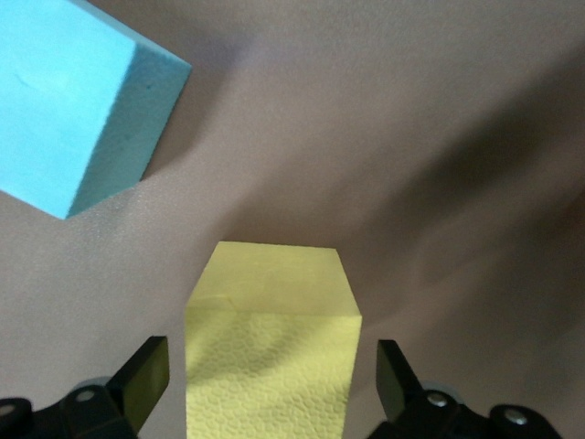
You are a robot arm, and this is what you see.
On the horizontal interval spanning the centers of the light blue cube at (90, 91) and the yellow block at (272, 319), which end, left or right, is the light blue cube at (90, 91) at?
left

Would the light blue cube at (90, 91) have a smaller row number than the yellow block at (272, 319) in an image array where row 0 is the top?
yes

Scanning the photo from left to right, which object comes up first: the yellow block at (272, 319) or the light blue cube at (90, 91)?
the light blue cube

